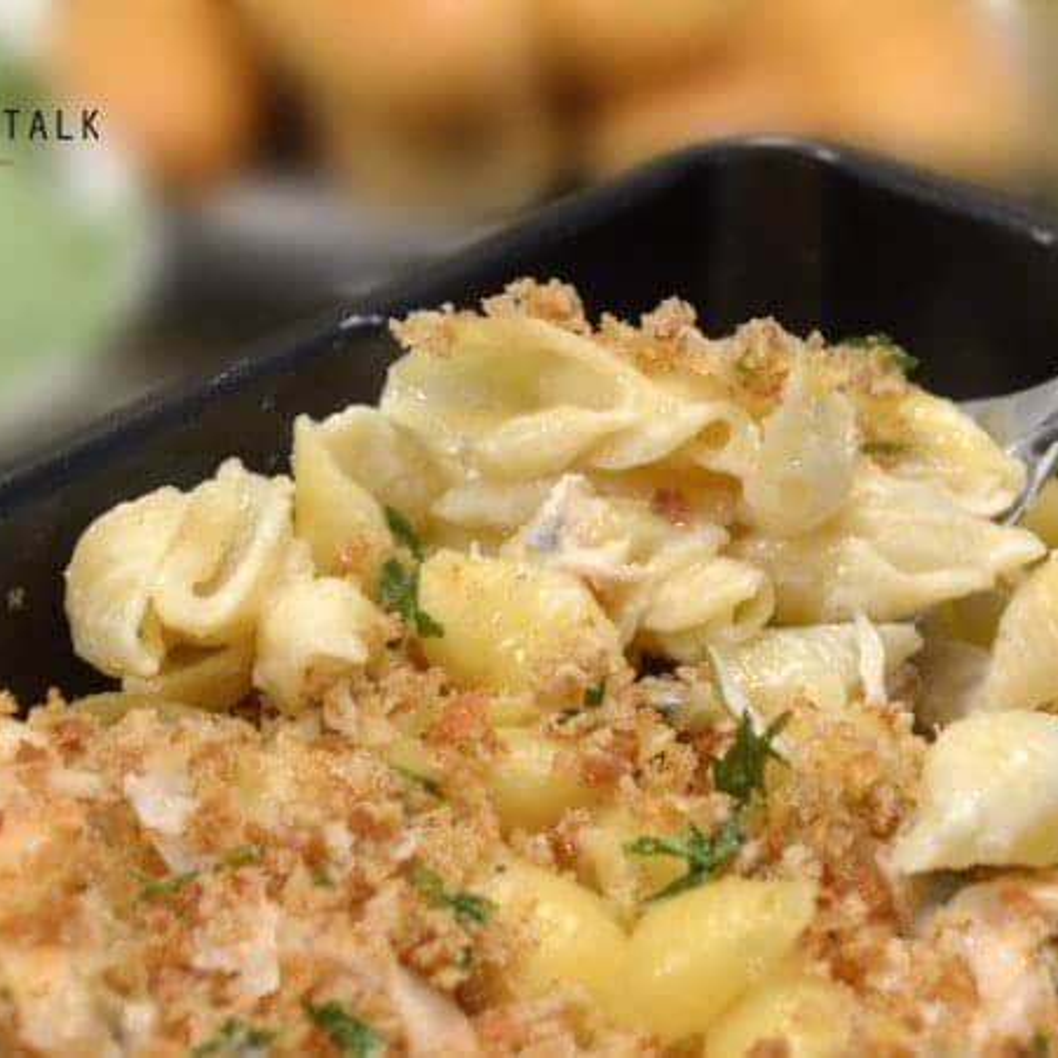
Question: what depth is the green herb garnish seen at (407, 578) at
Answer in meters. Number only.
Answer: 0.332

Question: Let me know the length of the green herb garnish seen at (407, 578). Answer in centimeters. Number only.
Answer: 1.4

